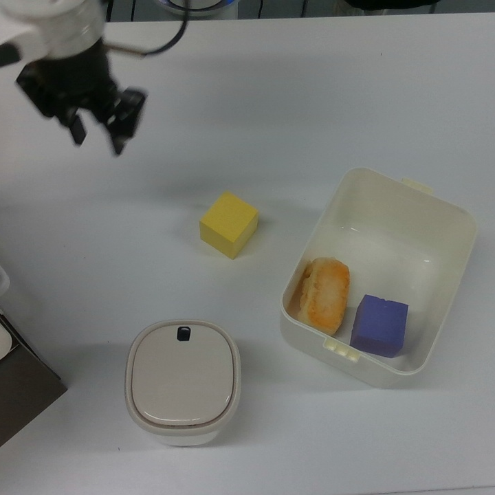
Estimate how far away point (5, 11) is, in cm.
50.7
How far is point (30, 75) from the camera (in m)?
0.639
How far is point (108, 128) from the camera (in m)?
0.668
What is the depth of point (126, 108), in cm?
62.7
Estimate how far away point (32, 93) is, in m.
0.652
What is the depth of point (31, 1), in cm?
48.8
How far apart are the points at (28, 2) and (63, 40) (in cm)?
4.5
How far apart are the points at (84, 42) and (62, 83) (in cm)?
5.7
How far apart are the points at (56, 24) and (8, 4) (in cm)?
3.9
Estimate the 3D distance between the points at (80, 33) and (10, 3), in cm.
5.9
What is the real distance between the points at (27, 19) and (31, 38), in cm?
1.7
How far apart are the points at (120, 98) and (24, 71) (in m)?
0.108
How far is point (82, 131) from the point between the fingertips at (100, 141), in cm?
2.4
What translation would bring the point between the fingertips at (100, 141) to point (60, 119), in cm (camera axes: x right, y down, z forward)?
-3.5, -1.8, -4.1
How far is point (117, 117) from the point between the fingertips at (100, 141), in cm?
5.8
